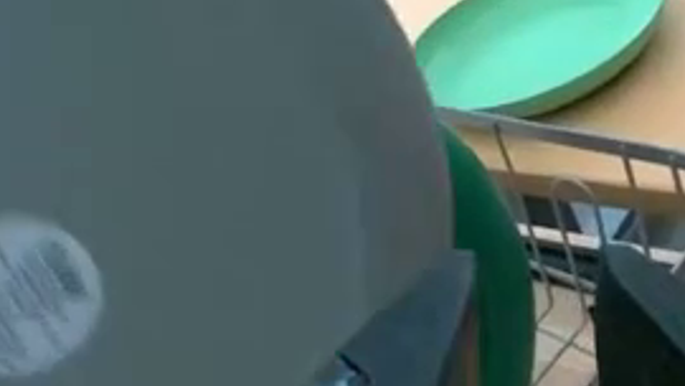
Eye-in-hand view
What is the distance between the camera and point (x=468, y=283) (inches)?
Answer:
Approx. 3.7 in
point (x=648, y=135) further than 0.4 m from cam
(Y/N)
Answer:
Y
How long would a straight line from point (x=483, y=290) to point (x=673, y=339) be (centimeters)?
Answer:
Approx. 29.5 cm
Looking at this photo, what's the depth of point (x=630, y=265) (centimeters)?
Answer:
Approx. 9.6 cm
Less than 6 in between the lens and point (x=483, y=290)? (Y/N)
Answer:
N
